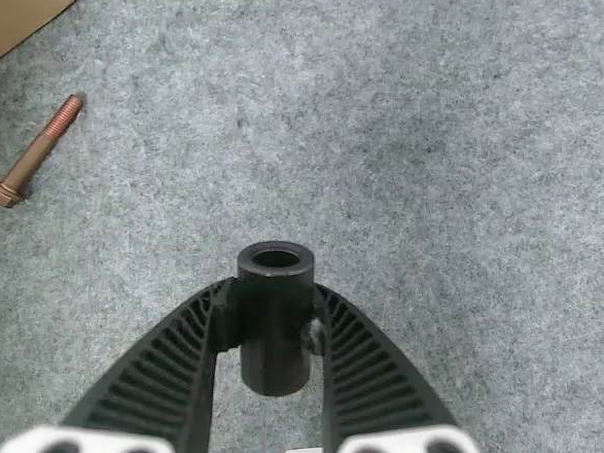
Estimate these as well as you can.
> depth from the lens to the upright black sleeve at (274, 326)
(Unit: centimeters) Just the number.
12.2
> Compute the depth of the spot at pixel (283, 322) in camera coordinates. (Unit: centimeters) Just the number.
12.2
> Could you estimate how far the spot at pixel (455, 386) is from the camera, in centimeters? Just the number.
24.3
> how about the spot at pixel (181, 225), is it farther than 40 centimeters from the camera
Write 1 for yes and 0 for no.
0
